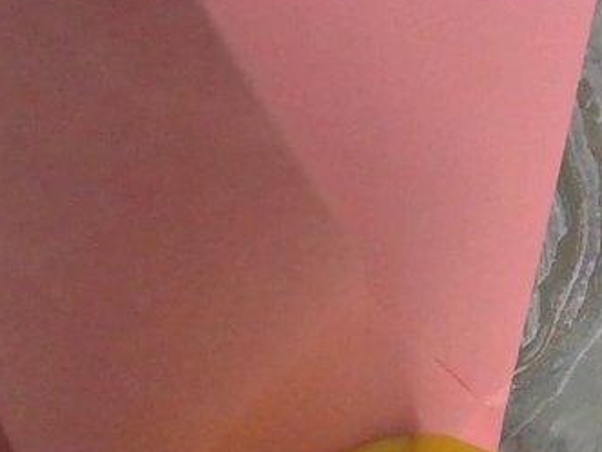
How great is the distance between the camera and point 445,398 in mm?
92

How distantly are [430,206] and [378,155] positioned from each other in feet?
0.035

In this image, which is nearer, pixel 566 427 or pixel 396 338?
pixel 396 338

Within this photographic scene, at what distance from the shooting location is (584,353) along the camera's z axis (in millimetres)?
117

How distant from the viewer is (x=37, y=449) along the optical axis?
0.059 m

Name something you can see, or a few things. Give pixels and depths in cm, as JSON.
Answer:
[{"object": "paper", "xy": [354, 171], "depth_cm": 6.9}]

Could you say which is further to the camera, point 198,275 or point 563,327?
point 563,327

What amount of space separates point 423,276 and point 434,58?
0.082 ft

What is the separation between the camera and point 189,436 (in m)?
0.068

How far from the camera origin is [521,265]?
9.2cm

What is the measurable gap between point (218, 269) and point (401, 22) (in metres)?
0.028

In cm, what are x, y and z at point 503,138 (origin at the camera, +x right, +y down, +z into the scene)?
(2.3, -1.0, 8.0)

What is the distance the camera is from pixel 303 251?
0.225 feet

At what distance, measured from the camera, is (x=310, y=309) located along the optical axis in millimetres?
72

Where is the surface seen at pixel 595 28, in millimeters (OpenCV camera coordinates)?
(38, -25, 87)

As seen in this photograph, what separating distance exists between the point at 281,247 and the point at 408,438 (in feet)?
0.113

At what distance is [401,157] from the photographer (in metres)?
0.072
